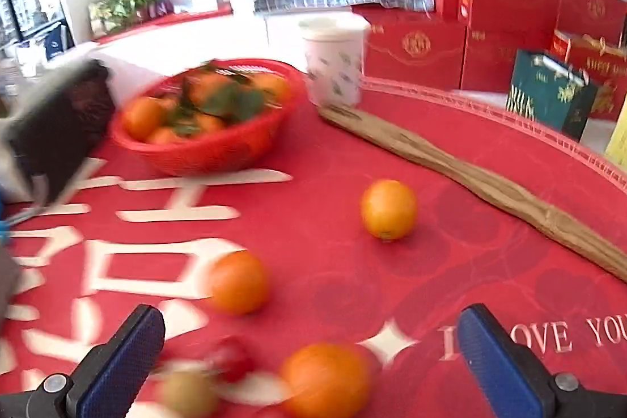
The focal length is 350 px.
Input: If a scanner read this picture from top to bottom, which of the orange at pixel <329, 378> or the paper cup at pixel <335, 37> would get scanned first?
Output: The paper cup
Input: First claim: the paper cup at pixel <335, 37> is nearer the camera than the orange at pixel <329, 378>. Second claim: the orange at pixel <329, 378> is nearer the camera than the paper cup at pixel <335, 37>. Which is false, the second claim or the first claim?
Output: The first claim
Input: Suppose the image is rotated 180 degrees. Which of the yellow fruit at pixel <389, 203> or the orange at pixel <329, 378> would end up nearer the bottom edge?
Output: The yellow fruit
